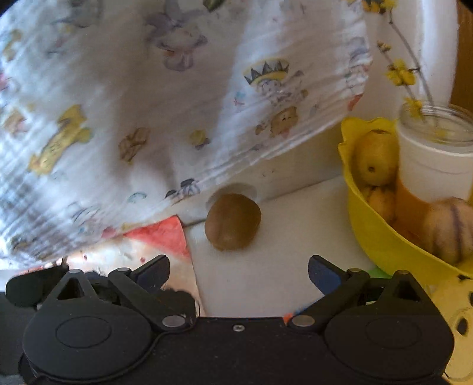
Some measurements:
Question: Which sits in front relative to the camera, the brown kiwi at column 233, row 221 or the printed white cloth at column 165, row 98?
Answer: The printed white cloth

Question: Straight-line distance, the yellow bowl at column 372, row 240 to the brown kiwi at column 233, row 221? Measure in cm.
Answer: 13.4 centimeters

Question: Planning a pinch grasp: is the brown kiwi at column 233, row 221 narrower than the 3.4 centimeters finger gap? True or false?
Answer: False

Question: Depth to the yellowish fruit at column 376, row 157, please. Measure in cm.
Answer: 17.6 centimeters

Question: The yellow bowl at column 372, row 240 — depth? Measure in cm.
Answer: 16.5 centimeters

